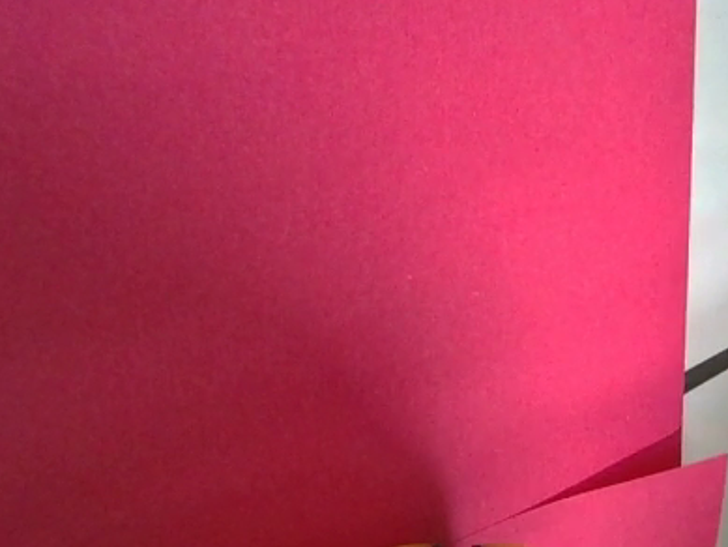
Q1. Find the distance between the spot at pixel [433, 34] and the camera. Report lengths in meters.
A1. 0.082 m.

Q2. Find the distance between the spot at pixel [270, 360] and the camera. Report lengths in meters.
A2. 0.076 m.

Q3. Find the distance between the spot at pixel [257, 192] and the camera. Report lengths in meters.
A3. 0.073 m.

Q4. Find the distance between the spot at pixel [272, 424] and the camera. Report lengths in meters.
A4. 0.077 m.

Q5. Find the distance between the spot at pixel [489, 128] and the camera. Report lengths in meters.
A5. 0.088 m.

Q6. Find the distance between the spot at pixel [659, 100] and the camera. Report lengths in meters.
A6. 0.105 m.

